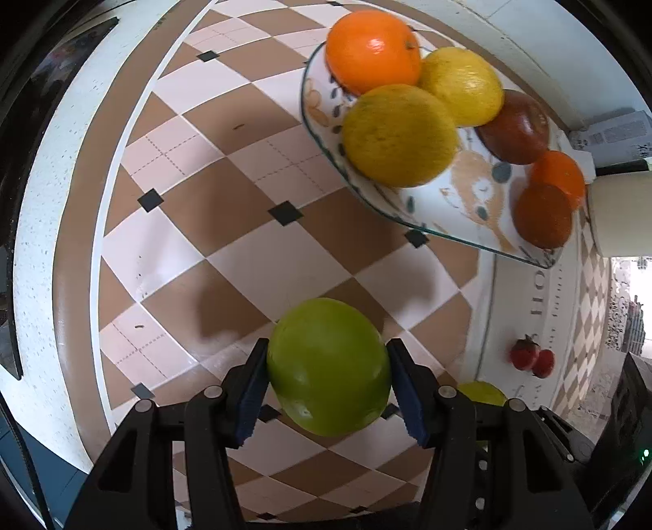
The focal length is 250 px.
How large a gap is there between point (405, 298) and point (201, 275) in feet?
0.400

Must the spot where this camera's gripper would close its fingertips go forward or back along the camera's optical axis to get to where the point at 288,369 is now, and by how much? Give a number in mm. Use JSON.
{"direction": "back", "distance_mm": 50}

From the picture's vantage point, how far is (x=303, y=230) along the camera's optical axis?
136 millimetres

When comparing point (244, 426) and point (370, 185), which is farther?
point (370, 185)

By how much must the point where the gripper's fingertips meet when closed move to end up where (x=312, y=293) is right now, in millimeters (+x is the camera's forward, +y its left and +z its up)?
(8, 9, 26)

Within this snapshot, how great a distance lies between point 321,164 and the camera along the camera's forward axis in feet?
0.450

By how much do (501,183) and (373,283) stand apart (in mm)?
148

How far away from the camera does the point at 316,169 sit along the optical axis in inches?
5.37

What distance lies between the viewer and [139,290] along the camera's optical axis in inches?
4.51

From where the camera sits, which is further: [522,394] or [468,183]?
[522,394]

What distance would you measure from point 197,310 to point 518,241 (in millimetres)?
239

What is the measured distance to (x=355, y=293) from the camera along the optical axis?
14.4cm

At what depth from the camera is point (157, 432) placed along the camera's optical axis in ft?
0.166

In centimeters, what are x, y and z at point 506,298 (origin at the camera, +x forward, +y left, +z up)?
(17.8, -15.6, -1.9)

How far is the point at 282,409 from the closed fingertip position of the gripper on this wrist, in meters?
0.055

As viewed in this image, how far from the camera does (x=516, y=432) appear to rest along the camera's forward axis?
0.145 feet

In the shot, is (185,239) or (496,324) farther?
(496,324)

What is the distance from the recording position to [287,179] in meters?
0.133

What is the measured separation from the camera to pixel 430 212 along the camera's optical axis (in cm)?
13.7

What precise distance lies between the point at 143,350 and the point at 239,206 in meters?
0.105

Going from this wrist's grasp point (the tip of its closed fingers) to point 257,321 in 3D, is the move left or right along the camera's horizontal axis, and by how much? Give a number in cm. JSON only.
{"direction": "left", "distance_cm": 3.9}

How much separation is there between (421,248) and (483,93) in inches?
4.45

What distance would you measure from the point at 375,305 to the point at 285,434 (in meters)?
0.103

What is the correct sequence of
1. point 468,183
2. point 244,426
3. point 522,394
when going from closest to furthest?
1. point 244,426
2. point 468,183
3. point 522,394

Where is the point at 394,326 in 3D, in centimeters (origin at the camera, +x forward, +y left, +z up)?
(15.1, -4.1, -3.1)

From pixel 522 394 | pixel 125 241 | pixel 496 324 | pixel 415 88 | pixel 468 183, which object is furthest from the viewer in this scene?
pixel 522 394

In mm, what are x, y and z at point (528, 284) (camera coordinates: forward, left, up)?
(187, -196, -8)
